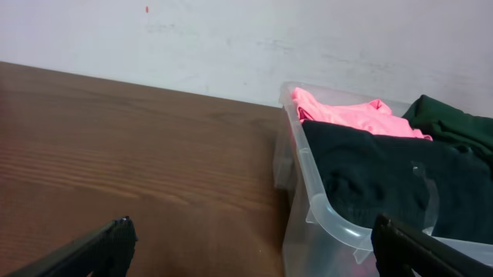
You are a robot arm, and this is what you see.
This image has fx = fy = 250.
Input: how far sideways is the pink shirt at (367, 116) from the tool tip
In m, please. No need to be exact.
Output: Roughly 0.15 metres right for the pink shirt at (367, 116).
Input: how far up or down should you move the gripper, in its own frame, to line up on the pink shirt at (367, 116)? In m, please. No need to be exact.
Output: The TCP, moving up or down in the end effector's frame to center on the pink shirt at (367, 116), needs to go 0.04 metres down.
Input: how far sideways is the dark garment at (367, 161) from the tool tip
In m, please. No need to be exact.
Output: Roughly 0.11 metres right for the dark garment at (367, 161).
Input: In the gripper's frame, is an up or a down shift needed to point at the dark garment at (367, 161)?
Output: To aim directly at the dark garment at (367, 161), the end effector must shift, in its own frame, down.
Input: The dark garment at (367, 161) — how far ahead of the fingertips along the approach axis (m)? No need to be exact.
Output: The dark garment at (367, 161): 0.12 metres.
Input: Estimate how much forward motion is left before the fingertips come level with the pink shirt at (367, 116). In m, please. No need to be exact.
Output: 0.23 metres ahead.
